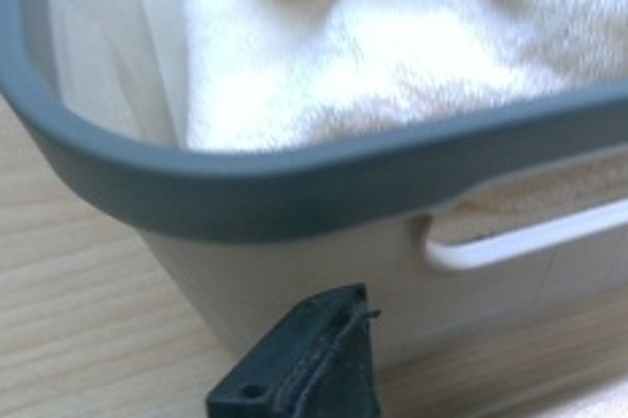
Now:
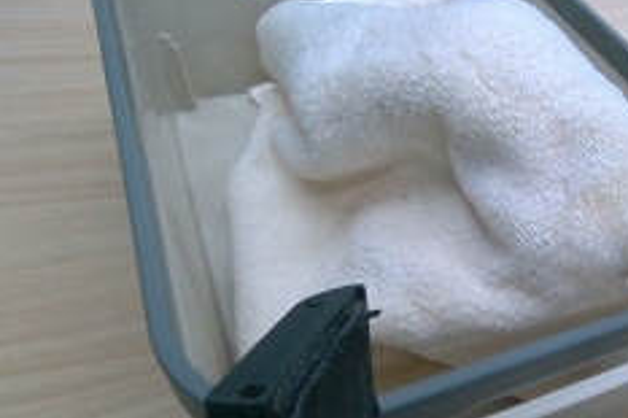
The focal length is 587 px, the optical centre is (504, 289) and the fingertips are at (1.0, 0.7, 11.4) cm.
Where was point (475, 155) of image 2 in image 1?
out of view
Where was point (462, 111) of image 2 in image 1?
out of view
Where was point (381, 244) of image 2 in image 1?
[361, 24]
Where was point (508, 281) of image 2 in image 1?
[528, 53]
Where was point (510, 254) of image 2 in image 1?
[532, 14]
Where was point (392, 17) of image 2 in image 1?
out of view
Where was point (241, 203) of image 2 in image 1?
[198, 18]
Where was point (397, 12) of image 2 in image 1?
out of view
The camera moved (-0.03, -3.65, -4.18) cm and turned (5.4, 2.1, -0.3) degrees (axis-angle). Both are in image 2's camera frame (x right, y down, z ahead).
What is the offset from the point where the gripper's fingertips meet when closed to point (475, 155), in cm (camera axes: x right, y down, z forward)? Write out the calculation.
Same point in image 1: out of view, so can't triangulate
Estimated depth: about 17.3 cm
Right of the camera = (x - centre x) * depth / focal length = (475 - 504) * 17.3 / 587 = -0.9 cm
Down from the camera = (y - centre y) * depth / focal length = (155 - 289) * 17.3 / 587 = -3.9 cm
Offset = (right, down, depth) - fingertips = (-0.9, -3.9, 17.3) - (1.0, 0.7, 11.4) = (-1.9, -4.6, 5.9) cm
Is that point where the fingertips would close? no
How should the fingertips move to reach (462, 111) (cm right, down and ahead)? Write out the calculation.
Same point in image 1: out of view, so can't triangulate
Estimated depth: about 16.7 cm
Right of the camera = (x - centre x) * depth / focal length = (462 - 504) * 16.7 / 587 = -1.2 cm
Down from the camera = (y - centre y) * depth / focal length = (111 - 289) * 16.7 / 587 = -5.1 cm
Offset = (right, down, depth) - fingertips = (-1.2, -5.1, 16.7) - (1.0, 0.7, 11.4) = (-2.2, -5.8, 5.3) cm
Is that point where the fingertips would close? no
